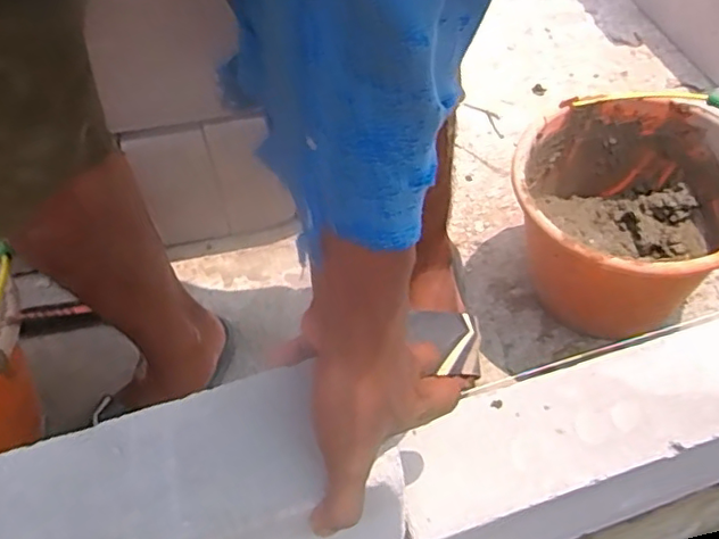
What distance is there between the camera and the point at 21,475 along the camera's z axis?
0.416 meters

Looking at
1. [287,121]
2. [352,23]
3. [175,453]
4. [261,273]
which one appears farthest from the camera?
[261,273]

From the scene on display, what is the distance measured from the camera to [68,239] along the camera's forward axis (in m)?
0.568

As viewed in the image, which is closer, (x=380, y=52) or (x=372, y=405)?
(x=380, y=52)

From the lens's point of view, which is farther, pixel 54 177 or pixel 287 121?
pixel 54 177

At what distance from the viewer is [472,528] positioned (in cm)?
48.4

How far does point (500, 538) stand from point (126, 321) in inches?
15.96

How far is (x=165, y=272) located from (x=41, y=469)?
0.301m

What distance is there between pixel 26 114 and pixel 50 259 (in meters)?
0.164

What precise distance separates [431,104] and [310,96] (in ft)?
0.169

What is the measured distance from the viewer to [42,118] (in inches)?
18.66

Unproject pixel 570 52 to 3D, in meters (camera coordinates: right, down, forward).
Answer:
(0.421, -0.431, 1.248)

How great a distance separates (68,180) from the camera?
0.522 metres

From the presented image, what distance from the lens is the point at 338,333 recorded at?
33.9 centimetres

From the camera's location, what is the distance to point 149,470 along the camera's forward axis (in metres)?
0.407

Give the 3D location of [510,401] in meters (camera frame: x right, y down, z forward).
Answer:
(0.127, 0.110, 0.539)

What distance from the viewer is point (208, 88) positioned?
737 mm

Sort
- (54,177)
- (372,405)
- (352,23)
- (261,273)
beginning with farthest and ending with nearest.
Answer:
(261,273)
(54,177)
(372,405)
(352,23)

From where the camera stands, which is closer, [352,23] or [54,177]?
[352,23]

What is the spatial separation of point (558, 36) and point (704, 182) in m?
0.587

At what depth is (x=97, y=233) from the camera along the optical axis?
1.881 ft

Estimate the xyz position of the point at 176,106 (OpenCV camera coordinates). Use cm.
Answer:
(-20.4, -18.5, 74.4)

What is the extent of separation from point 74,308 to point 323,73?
729 mm
